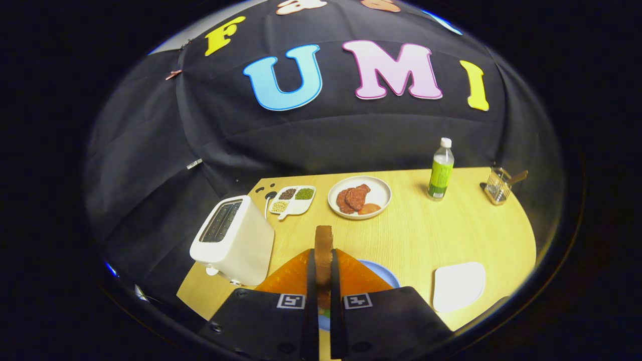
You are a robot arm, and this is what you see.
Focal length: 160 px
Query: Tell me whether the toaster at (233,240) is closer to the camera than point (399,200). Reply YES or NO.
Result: YES
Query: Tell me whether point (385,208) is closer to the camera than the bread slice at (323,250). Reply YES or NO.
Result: NO
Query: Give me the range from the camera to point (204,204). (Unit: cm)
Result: approx. 77.9 cm
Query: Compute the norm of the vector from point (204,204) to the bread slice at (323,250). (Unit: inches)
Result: approx. 38.2 in
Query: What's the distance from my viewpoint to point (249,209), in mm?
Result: approx. 350 mm
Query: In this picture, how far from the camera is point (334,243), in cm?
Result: approx. 41.2 cm
